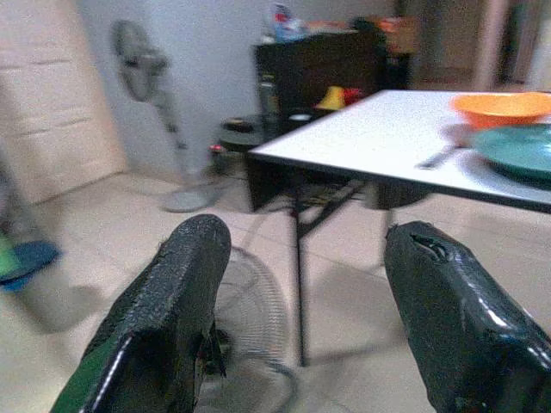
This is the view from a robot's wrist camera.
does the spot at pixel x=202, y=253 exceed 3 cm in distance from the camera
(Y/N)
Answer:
Y.
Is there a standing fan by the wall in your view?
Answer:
Yes, there is.
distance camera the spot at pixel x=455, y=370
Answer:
6.6 cm.
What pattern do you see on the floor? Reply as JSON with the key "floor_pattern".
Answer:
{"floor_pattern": "tiled"}
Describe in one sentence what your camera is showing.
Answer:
Two dark gripper fingers are in the foreground of a room with a tiled floor, a white-topped table holding an orange bowl and a green dish, and a standing fan near the wall.
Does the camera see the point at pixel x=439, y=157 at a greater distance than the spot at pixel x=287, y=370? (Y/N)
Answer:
N.
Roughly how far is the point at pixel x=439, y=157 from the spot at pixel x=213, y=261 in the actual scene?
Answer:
59.0 cm.
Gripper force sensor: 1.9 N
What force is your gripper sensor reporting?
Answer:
1.9 N
